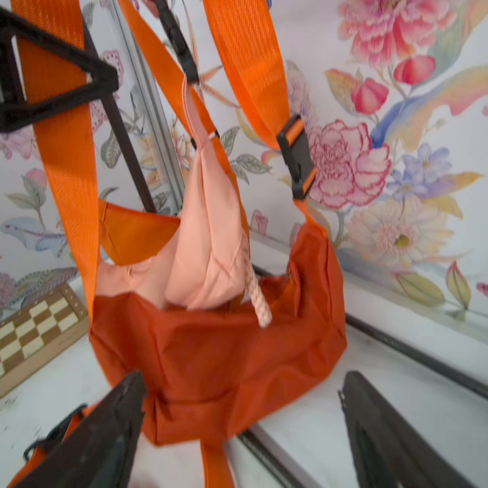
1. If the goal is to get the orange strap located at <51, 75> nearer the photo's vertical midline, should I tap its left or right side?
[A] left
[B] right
[A] left
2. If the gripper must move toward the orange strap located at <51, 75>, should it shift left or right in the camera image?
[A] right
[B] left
[B] left
